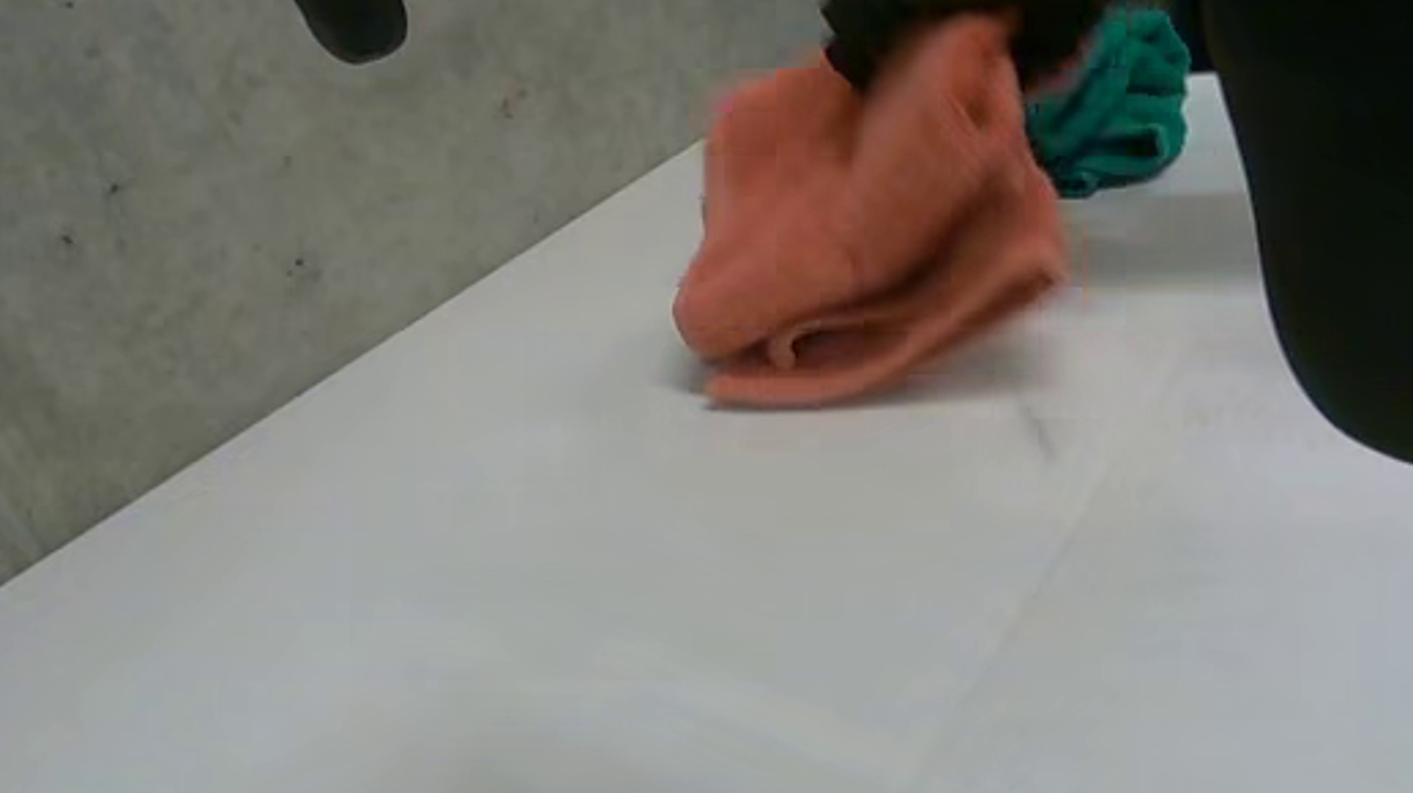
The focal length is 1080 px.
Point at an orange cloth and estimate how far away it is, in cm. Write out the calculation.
Pixel: (881, 225)
Endpoints: (809, 61), (900, 379)
Size in pixels = √((900 - 809)² + (379 - 61)²) = 331 px
True size ≈ 15.1 cm
Depth = focal length × true size / size in pixels = 1080 × 15.1 / 331 = 49.3 cm
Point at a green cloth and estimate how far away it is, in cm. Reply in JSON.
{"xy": [1113, 129], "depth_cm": 60.4}
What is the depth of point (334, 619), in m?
0.450
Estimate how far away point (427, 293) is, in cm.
78.3
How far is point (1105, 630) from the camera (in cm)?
32.4
